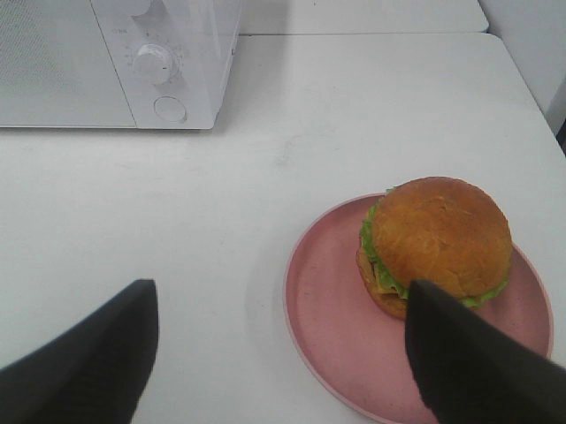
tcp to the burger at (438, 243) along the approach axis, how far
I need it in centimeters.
Roughly 16.9 centimeters ahead of the tips.

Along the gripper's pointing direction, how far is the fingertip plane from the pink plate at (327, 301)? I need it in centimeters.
It's 21.7 centimeters.

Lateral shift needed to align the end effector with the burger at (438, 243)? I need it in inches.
It's 4.3 inches right.

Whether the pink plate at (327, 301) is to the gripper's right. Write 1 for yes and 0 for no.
1

